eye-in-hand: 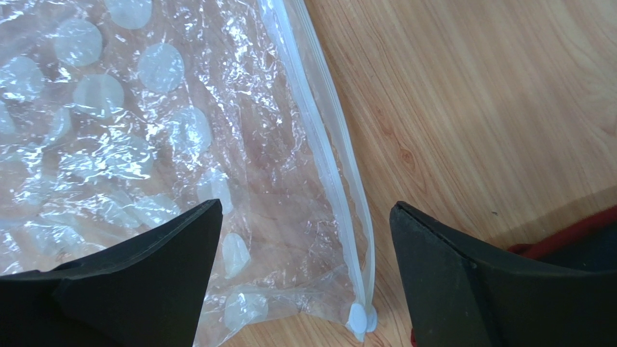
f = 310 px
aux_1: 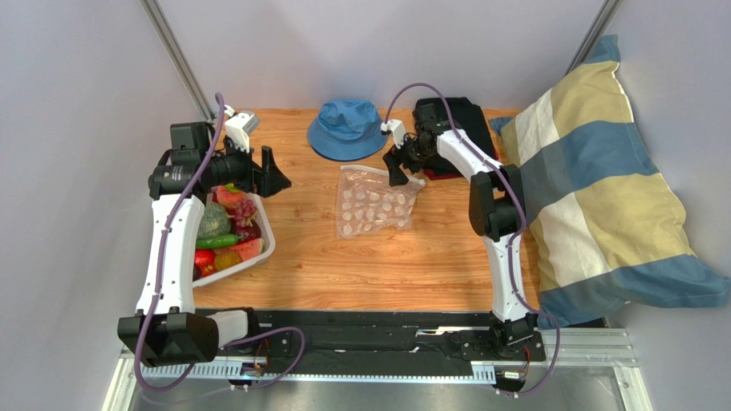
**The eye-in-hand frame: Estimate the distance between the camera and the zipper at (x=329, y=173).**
about 18.1 cm

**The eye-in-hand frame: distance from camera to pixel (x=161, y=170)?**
about 20.2 cm

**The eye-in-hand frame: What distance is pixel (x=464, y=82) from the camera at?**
about 15.7 cm

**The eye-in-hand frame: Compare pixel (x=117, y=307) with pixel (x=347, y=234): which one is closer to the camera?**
pixel (x=117, y=307)

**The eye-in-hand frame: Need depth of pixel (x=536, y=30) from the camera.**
about 14.7 cm

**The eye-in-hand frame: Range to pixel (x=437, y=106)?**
about 16.2 cm

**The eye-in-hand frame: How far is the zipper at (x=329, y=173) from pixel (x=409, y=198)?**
about 4.7 cm

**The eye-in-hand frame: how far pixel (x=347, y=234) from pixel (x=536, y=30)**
about 14.1 cm

